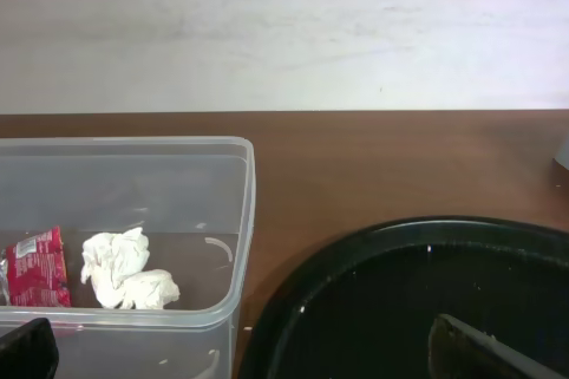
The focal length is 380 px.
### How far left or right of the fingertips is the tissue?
Maybe 3.8 inches to the left.

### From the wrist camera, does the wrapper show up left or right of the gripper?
For the wrapper, it's left.

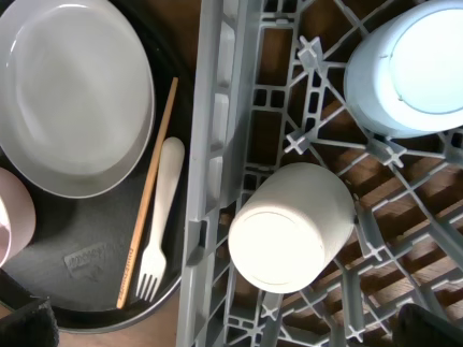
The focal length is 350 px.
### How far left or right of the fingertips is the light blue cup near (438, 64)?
Maybe 3.8 inches to the right.

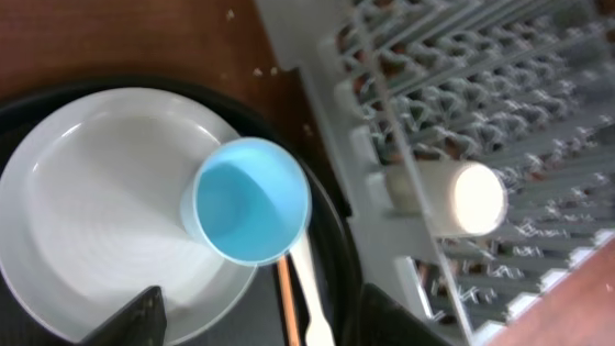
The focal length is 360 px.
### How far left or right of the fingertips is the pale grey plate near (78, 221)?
Maybe 5.2 inches to the left.

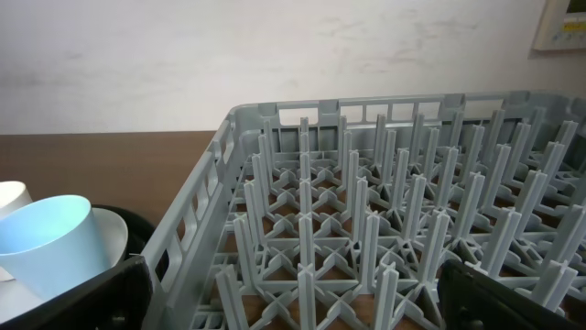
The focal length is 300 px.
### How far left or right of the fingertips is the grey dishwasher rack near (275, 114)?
Maybe 1.1 inches to the left.

